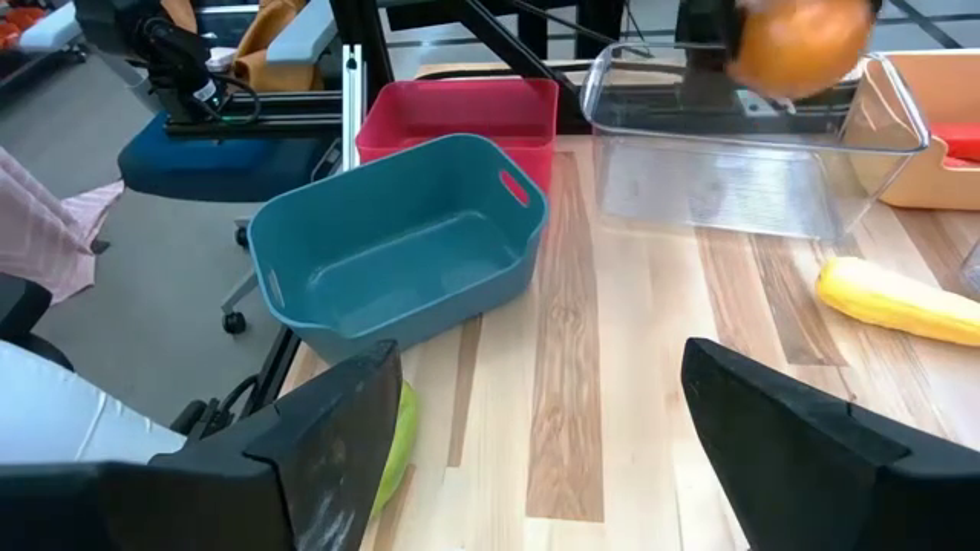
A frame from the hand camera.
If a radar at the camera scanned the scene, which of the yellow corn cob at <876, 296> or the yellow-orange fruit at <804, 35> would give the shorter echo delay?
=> The yellow-orange fruit.
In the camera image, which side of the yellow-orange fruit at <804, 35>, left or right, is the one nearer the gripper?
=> Left.
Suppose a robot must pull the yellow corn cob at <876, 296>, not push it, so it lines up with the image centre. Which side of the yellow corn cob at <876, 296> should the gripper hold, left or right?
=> Left.
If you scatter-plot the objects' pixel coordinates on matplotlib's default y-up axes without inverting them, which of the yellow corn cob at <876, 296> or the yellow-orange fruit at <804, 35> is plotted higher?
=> The yellow corn cob.
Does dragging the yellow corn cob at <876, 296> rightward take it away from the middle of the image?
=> Yes.
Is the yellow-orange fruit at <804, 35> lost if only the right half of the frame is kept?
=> No.
